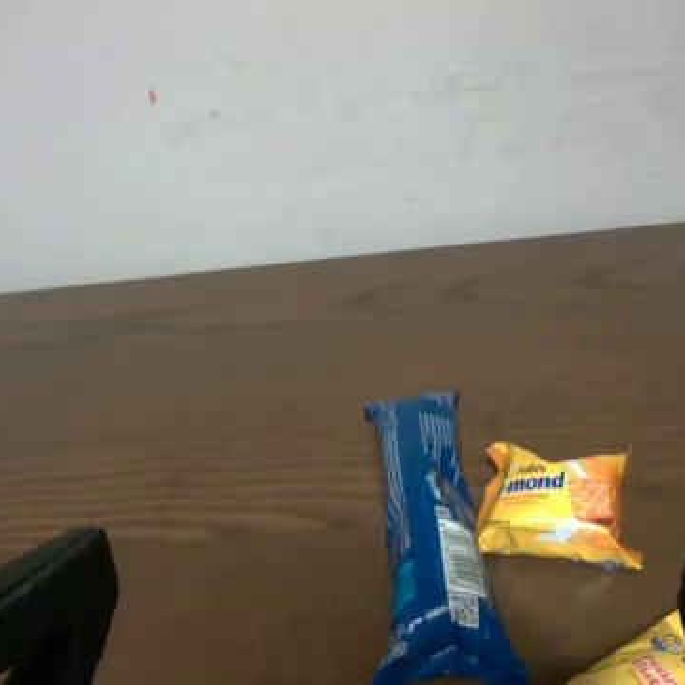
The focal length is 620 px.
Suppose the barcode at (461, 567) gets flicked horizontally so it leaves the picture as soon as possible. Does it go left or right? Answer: Right
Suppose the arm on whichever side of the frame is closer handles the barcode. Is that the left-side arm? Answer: No
